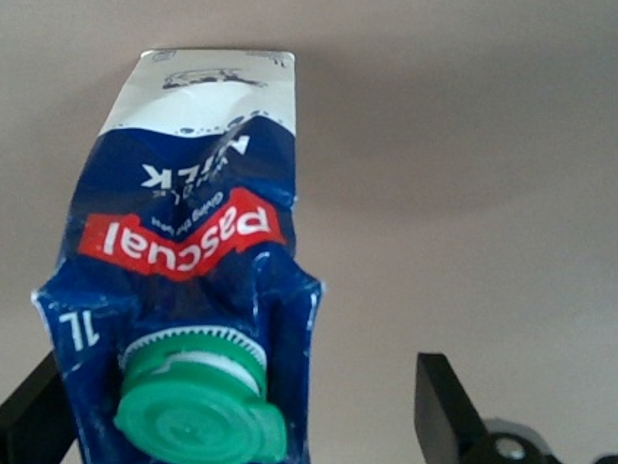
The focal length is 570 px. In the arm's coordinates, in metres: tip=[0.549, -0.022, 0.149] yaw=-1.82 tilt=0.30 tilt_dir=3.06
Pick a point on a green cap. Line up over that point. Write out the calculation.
Green cap: pixel (195, 410)
Going straight down, the gripper lands at: (254, 366)
Error right in the picture ≈ -0.011 m
Error up in the picture ≈ 0.031 m (measured parallel to the ground, though from here the point appears below the landing spot)
Picture right, in the arm's axes = (cos(yaw), sin(yaw)) = (cos(-1.82), sin(-1.82)) = (-0.247, -0.969)
Picture up, in the arm's axes = (-sin(yaw), cos(yaw)) = (0.969, -0.247)
Move = error right * picture right + error up * picture up = -0.011 * (-0.247, -0.969) + 0.031 * (0.969, -0.247) = (0.033, 0.003) m
Goal = tip + move = (0.549, -0.022) + (0.033, 0.003) = (0.582, -0.019) m
Distance to move = sqrt(0.033^2 + 0.003^2) = 0.033 m
Lined up to begin with (within 0.02 m)? 0.033 >= 0.02, so no
